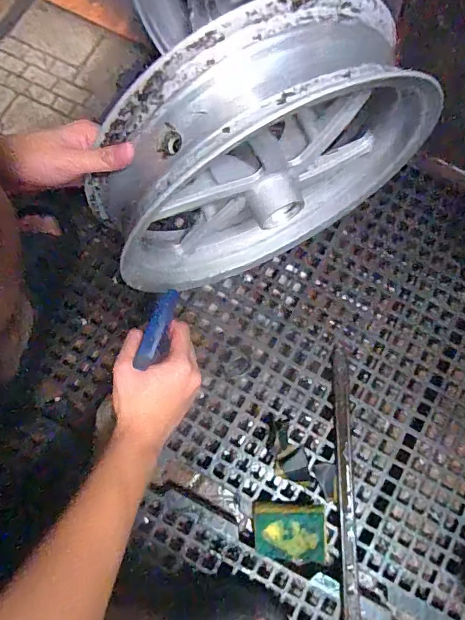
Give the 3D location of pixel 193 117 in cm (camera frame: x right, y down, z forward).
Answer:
(-3.2, -15.9, 34.6)

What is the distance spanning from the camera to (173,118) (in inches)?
13.67

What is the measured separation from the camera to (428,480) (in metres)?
0.635

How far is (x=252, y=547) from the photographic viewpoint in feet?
1.960

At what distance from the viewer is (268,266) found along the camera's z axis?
2.260 ft

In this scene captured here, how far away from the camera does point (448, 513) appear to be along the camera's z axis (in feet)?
2.038

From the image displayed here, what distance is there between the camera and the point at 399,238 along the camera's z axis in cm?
69.5

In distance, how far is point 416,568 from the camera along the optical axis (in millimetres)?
606

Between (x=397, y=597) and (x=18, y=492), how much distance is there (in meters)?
0.553

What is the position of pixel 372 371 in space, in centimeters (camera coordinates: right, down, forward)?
(21.7, 9.5, 66.0)

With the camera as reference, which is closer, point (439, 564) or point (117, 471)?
point (117, 471)

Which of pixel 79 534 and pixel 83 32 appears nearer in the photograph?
pixel 79 534

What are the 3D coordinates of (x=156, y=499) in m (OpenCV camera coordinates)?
(-0.111, 0.274, 0.621)

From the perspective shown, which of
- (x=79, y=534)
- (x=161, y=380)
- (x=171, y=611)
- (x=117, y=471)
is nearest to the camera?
(x=79, y=534)

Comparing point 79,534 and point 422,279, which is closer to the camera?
point 79,534

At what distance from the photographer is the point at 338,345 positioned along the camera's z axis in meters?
0.663

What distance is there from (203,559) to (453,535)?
0.356 meters

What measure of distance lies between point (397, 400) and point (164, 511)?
0.384 meters

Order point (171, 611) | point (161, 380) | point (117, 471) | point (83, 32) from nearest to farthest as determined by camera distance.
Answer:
point (117, 471)
point (161, 380)
point (171, 611)
point (83, 32)

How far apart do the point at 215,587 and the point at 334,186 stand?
0.578 meters

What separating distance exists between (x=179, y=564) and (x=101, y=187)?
51.1 cm

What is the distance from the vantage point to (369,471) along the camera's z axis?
0.637 metres

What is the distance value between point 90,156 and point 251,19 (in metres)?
0.172
